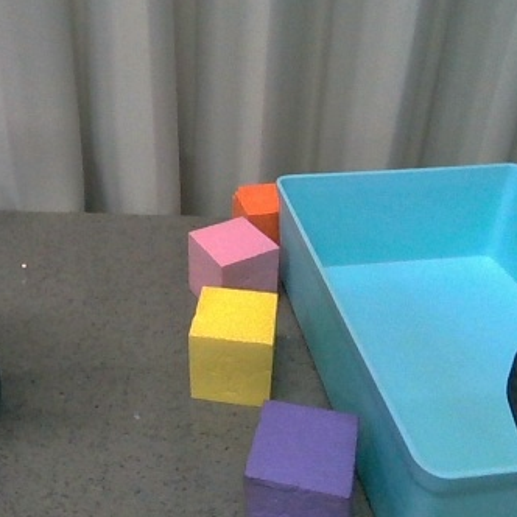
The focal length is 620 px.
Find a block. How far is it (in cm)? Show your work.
Position in the image: (302, 455)
Endpoints: (244, 477), (353, 485)
Size in the image = sqrt((353 - 244)**2 + (485 - 477)**2) = 109 px
Real size ~ 5.8 cm
Depth = focal length * real size / size in the image = 620 * 5.8 / 109 = 33.0 cm
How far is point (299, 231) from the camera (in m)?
0.49
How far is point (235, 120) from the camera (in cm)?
69.8
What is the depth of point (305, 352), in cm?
50.9
